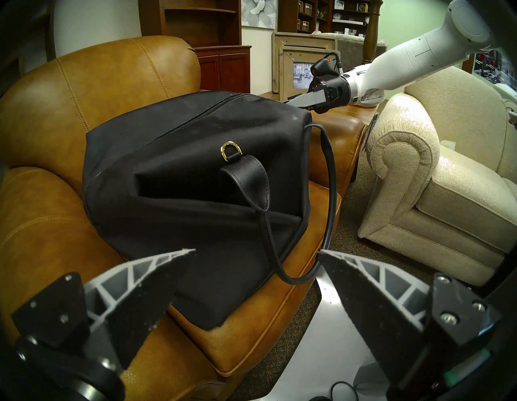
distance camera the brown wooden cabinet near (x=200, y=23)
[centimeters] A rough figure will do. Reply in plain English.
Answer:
It's 153 cm away.
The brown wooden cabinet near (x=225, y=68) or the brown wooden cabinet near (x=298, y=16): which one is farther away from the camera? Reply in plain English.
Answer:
That's the brown wooden cabinet near (x=298, y=16).
